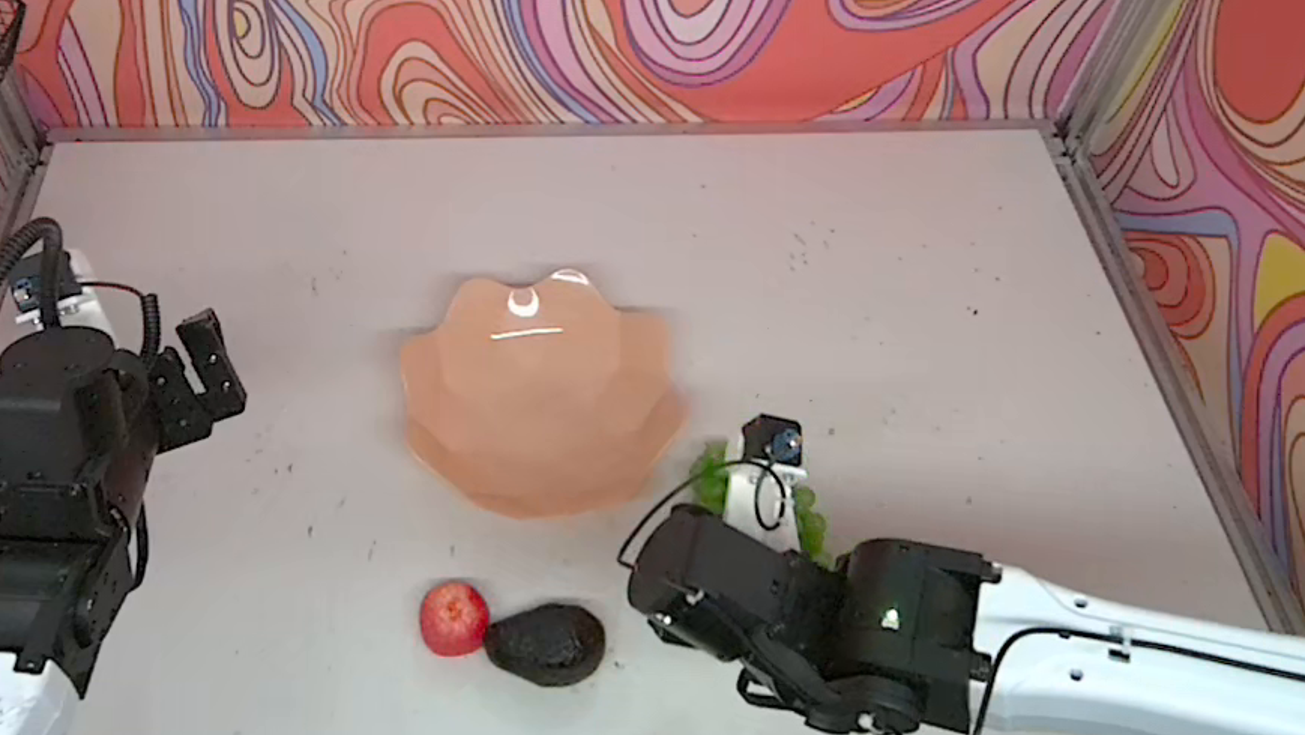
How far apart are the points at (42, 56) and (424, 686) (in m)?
0.77
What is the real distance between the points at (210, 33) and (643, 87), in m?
0.48
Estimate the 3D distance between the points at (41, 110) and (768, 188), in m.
0.81
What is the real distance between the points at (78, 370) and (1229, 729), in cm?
53.7
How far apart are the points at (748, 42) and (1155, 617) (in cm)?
81.4
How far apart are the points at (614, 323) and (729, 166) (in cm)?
29.6
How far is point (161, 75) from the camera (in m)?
1.22
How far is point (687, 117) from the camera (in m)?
1.28
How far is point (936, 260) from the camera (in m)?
1.13
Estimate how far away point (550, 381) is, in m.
1.01
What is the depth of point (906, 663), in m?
0.51
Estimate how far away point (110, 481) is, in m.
0.59
